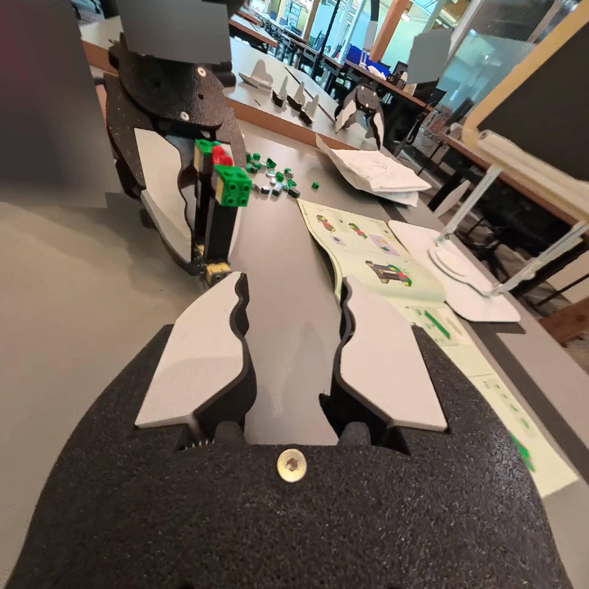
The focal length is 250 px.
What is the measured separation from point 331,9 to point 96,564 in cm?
735.3

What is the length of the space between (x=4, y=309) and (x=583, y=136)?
1.793 feet

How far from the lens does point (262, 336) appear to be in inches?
7.79

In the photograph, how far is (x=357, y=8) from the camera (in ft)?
15.42

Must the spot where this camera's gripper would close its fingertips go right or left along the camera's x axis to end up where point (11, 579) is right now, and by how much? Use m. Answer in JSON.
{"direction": "left", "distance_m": 0.045}

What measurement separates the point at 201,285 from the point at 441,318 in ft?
0.92

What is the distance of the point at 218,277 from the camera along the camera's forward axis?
0.582 ft

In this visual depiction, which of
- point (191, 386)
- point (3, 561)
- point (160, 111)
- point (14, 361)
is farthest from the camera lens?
point (160, 111)

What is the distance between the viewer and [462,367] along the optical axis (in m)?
0.26

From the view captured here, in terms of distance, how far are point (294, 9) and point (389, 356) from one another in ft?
24.82

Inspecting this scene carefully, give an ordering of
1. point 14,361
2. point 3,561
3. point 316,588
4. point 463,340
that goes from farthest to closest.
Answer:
1. point 463,340
2. point 14,361
3. point 3,561
4. point 316,588

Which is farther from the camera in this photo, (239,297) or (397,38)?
(397,38)

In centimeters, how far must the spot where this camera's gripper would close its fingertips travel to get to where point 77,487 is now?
11.4

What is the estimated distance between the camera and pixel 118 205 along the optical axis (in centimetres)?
23.4

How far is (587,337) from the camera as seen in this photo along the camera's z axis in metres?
2.24

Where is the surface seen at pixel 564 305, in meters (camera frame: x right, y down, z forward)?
(2.781, 0.112, 2.547)

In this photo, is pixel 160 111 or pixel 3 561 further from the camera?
pixel 160 111

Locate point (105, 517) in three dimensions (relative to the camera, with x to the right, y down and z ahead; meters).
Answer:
(-0.032, 0.038, 0.042)

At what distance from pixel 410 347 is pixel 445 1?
721.3 centimetres

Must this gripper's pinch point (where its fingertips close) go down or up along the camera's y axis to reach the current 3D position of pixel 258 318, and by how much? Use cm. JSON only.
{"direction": "down", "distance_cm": 3.0}

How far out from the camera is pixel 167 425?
6.0 cm

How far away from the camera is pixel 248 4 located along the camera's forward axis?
317.2 cm

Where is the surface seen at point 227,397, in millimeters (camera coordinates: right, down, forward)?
(-18, 28, 67)

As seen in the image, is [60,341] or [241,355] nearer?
[241,355]

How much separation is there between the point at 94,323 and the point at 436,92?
421.1 centimetres

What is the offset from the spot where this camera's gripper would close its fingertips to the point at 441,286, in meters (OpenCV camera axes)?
(0.199, -0.001, 0.191)

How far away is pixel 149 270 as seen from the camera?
0.20m
